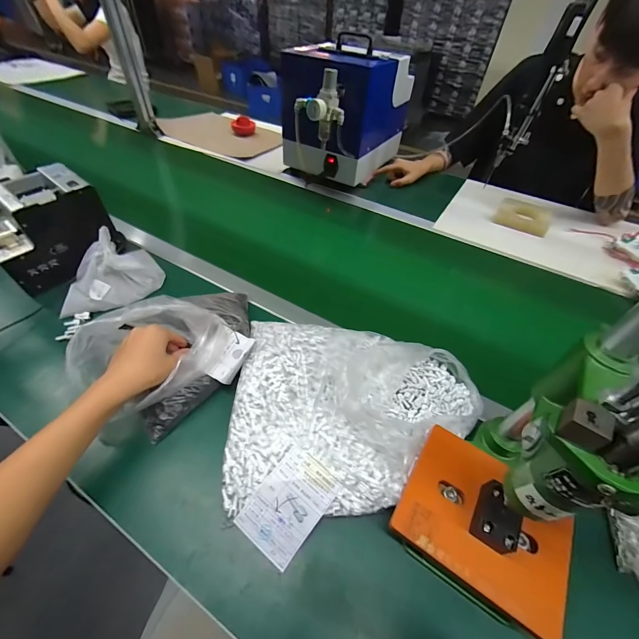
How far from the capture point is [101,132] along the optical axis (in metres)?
1.798

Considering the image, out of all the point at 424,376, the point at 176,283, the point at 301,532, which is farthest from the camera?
the point at 176,283

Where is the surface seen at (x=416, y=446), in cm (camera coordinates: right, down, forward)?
(11.8, 15.5, 38.2)

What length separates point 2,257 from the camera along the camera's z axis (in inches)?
19.86

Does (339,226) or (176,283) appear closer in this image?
(176,283)

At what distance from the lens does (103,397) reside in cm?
35.1

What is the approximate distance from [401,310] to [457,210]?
470mm

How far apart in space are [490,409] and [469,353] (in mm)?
636

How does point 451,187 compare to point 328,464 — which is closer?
point 328,464

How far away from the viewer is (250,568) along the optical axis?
0.328 m

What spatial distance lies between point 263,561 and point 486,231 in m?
0.827

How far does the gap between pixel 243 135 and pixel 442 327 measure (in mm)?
1008

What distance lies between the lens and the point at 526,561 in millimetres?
310

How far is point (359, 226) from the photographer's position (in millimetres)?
1198

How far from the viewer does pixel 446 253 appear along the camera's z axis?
1.094 meters

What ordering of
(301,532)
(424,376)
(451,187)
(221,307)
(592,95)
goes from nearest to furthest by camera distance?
1. (301,532)
2. (424,376)
3. (221,307)
4. (592,95)
5. (451,187)

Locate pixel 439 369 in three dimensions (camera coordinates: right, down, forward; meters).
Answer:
(0.185, 0.077, 0.483)

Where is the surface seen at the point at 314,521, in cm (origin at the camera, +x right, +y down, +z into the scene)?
(-0.6, 22.3, 34.6)

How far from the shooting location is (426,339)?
1.191 m

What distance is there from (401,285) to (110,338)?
3.253ft

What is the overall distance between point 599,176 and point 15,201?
1.223 m

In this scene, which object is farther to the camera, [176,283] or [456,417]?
[176,283]

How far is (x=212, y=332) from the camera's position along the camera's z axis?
466mm
